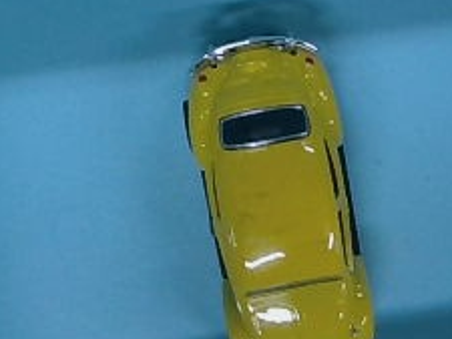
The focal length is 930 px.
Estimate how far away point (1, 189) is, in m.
0.301
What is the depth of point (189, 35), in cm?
29.3
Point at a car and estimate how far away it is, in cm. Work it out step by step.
Location: (264, 119)
Opposite edges: (210, 218), (347, 189)
Span in the image = √((347 − 210)² + (218 − 189)²) = 140 px
True span ≈ 4.1 cm
Depth = focal length × true span ÷ span in the image = 930 × 4.1 ÷ 140 = 27.2 cm
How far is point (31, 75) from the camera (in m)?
0.293
